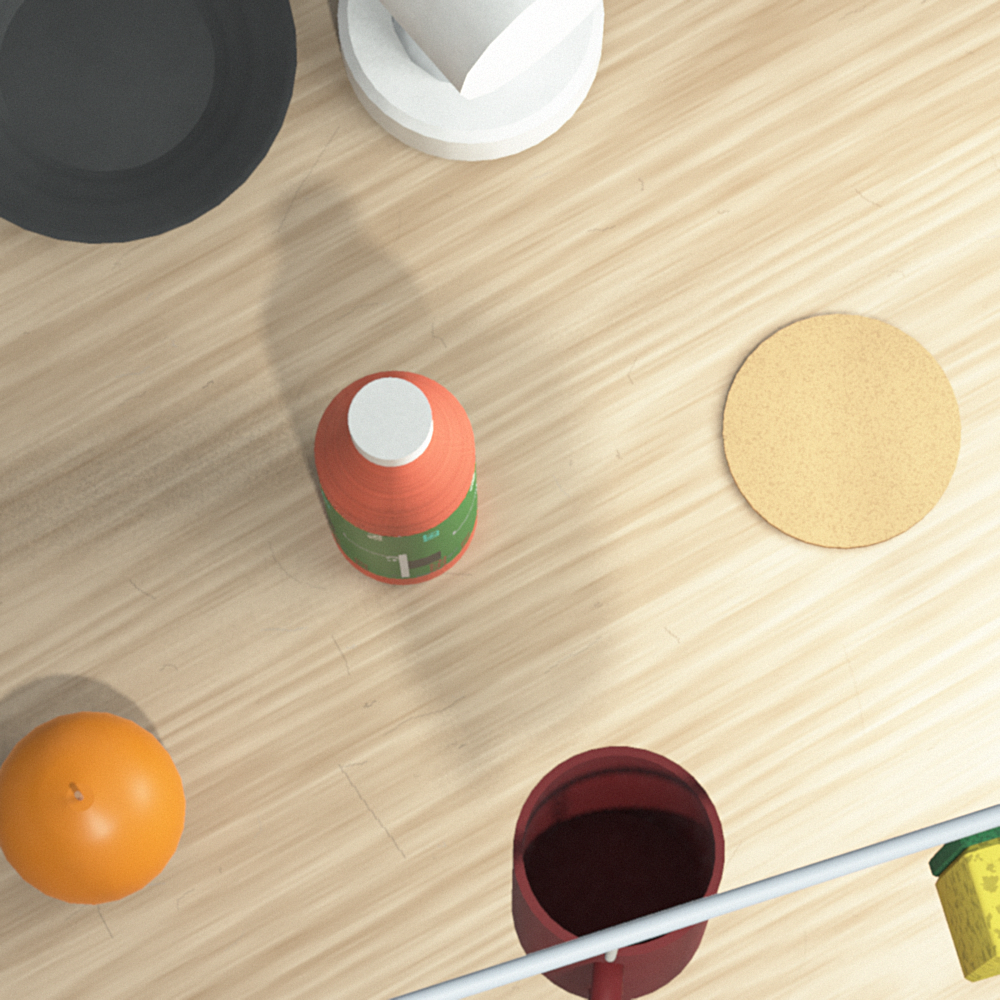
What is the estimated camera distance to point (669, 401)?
5.782ft

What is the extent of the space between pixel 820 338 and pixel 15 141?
1.097 ft

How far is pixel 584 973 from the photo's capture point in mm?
1393

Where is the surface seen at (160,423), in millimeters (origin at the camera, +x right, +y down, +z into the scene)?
(-136, -31, 1761)

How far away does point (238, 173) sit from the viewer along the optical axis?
176.0 cm

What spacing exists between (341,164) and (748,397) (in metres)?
0.190

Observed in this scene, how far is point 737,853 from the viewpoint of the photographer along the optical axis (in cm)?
172.9

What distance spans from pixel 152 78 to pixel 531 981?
39.6 centimetres

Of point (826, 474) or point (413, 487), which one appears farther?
point (826, 474)

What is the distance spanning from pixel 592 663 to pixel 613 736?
0.030 meters

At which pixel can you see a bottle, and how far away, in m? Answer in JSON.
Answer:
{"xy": [398, 476], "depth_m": 1.596}

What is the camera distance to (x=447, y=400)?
1.623 m

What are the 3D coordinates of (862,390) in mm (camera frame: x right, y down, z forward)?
(145, -44, 1759)

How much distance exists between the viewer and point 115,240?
1754 mm

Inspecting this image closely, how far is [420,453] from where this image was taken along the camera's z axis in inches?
62.29

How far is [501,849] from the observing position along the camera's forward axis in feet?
5.674

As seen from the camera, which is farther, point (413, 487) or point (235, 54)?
point (235, 54)
